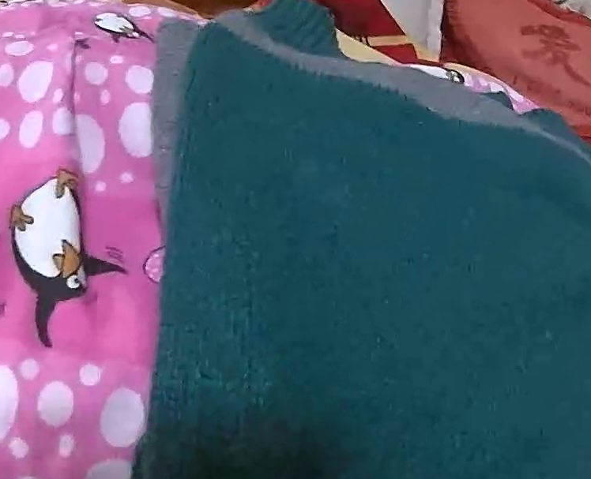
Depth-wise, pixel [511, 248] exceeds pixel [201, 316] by 4.5 centimeters.
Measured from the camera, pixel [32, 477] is 9.8 centimeters away.
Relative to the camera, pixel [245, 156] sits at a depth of 14.0 centimeters.
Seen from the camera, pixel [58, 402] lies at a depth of 11.4 centimeters.
